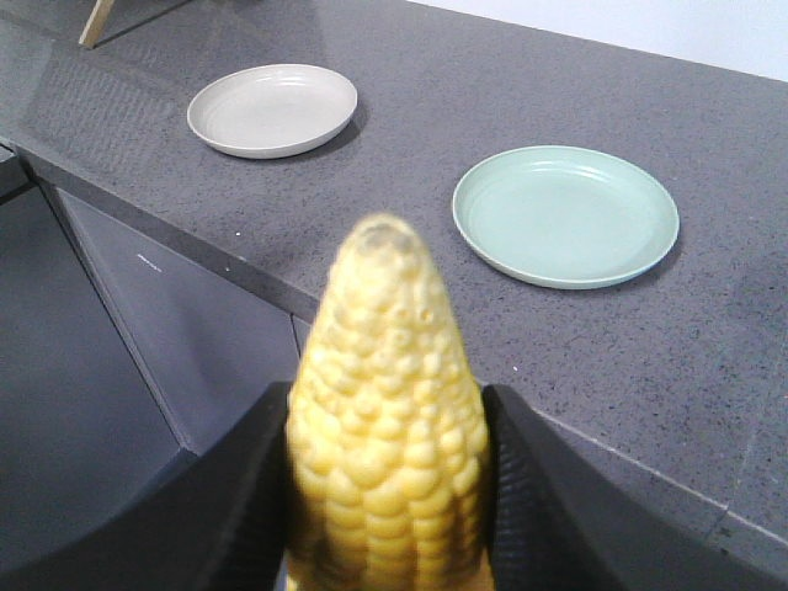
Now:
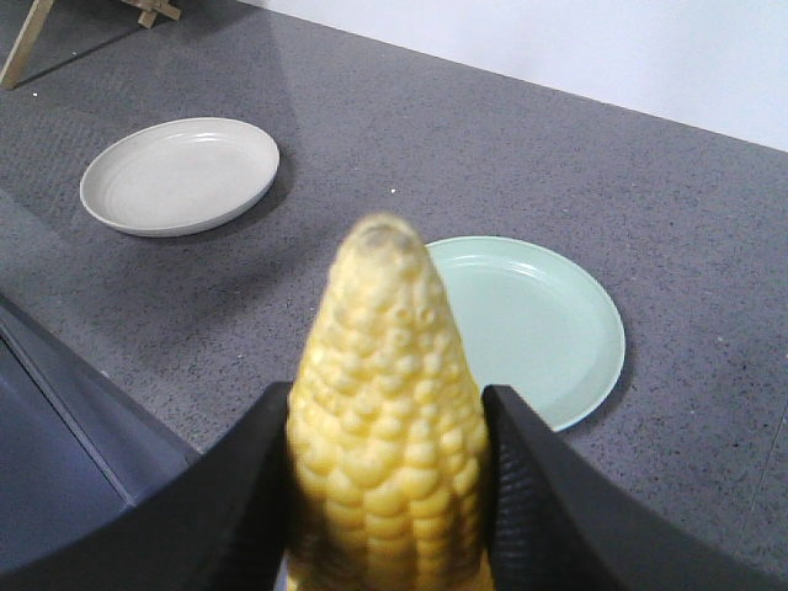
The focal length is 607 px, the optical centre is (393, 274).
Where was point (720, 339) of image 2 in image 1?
[751, 218]
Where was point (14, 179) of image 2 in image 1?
[115, 119]
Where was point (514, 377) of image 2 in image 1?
[587, 248]
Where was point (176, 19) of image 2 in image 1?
out of view
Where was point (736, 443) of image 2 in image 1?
[772, 287]
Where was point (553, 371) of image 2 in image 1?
[618, 243]
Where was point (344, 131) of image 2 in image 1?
[403, 75]
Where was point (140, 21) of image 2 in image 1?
out of view
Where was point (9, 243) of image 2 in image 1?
[126, 168]
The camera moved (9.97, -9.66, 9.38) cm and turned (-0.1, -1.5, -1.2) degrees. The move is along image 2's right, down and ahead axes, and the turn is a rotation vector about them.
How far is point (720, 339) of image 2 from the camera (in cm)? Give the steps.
Match in image 1: (751, 218)
Lens distortion: small
Corrected for the turn = (751, 218) rotated by (0.1, 1.5, 1.2) degrees = (774, 224)
Parallax in y = 224 − 339 = -115 px
Pixels from centre = 224 − 274 = -50 px
Depth = (focal length × move down − pixels from centre × move ahead) / parallax = (607 × (-9.66) − (-50) × 9.38) / (-115) = (-5863.62 − (-469)) / (-115) = -5394.62 / (-115) = 46.9 cm
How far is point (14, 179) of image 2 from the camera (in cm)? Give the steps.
Match in image 1: (115, 119)
Lens distortion: small
Corrected for the turn = (115, 119) rotated by (0.1, 1.5, 1.2) degrees = (137, 114)
Parallax in x = 137 − 14 = 123 px
Pixels from centre = 137 − 393 = -256 px
Depth = (focal length × move right − pixels from centre × move ahead) / parallax = (607 × 9.97 − (-256) × 9.38) / 123 = (6051.79 − (-2401.28)) / 123 = 8453.07 / 123 = 68.7 cm
